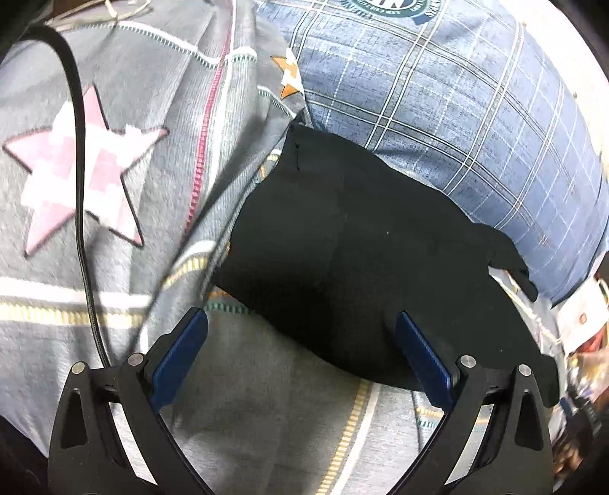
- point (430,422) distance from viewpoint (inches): 5
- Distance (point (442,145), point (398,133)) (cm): 7
